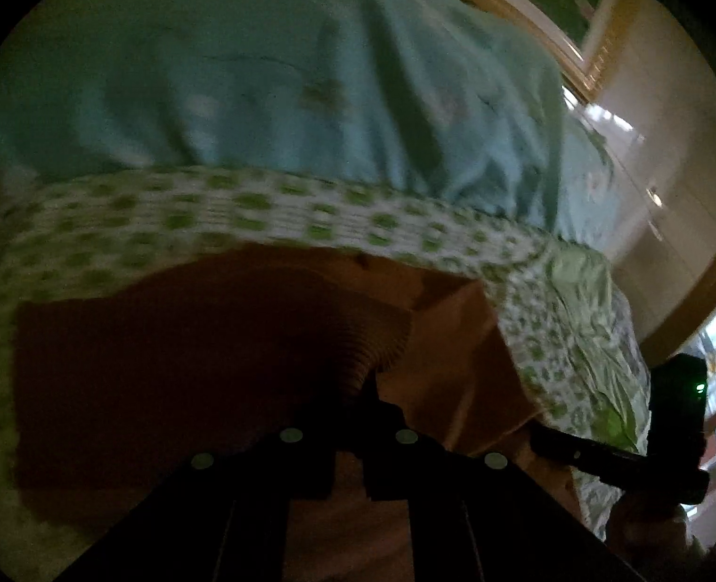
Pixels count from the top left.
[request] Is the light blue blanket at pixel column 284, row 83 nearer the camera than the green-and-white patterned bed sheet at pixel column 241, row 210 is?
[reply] yep
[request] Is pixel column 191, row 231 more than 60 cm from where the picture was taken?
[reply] nope
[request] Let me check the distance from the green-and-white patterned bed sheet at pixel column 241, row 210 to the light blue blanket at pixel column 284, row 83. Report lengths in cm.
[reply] 15.1 cm
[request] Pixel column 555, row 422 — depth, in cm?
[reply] 32.4 cm
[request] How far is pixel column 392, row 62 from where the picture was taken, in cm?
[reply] 25.1 cm
